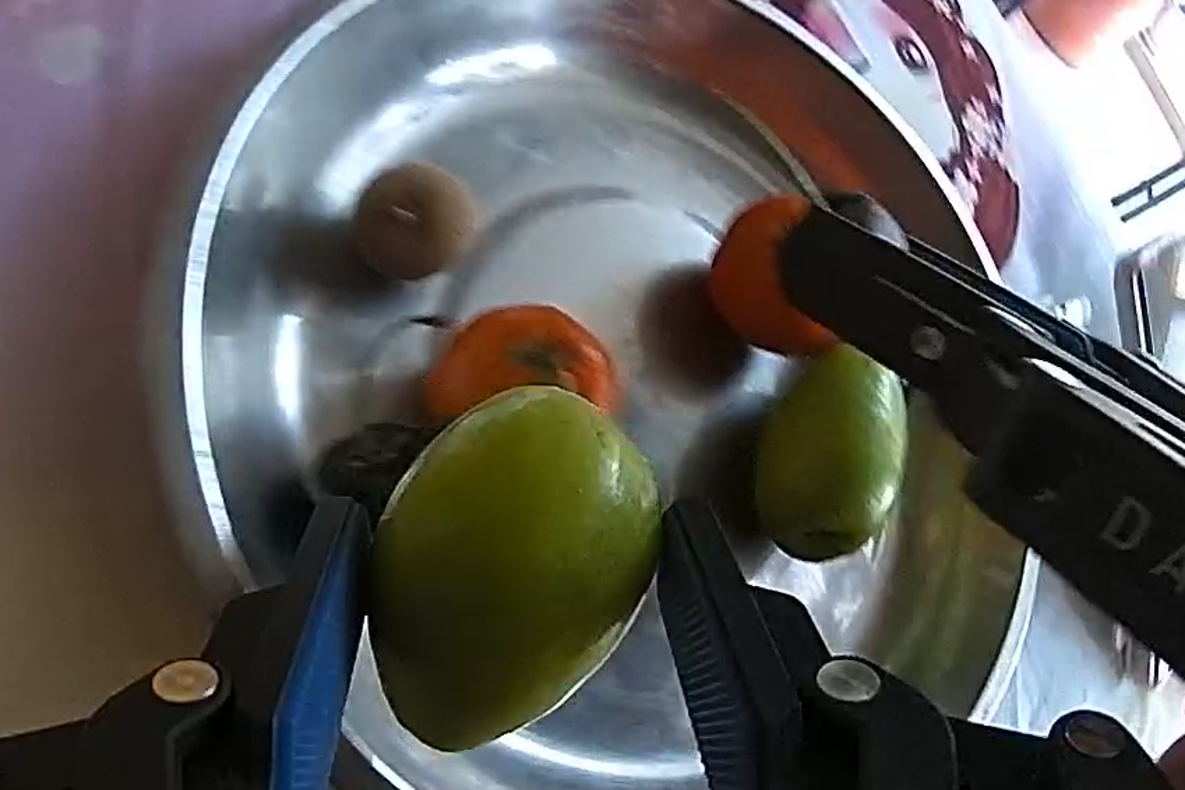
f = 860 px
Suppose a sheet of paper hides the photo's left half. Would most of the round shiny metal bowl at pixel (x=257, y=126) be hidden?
yes

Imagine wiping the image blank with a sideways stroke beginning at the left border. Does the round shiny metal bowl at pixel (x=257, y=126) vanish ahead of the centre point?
yes

